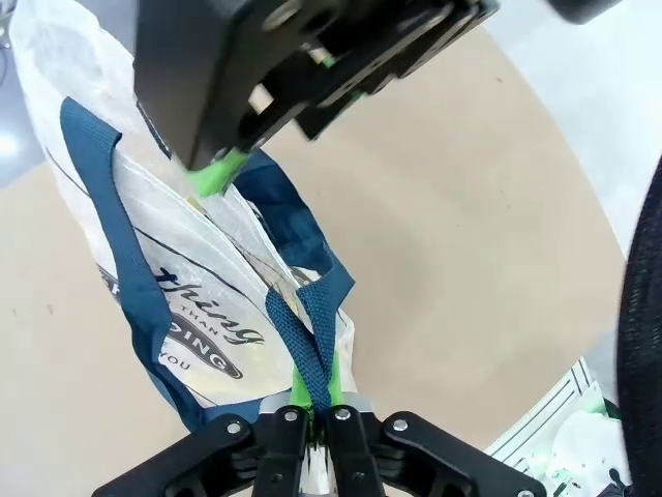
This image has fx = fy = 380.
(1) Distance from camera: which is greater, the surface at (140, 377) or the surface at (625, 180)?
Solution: The surface at (625, 180)
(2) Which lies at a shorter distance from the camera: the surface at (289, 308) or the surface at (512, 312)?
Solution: The surface at (289, 308)
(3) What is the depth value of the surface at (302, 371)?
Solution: 0.121 metres
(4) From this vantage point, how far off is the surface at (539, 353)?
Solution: 0.468 metres
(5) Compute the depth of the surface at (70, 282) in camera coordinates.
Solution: 0.370 metres
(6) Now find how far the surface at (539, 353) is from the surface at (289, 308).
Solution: 0.485 metres
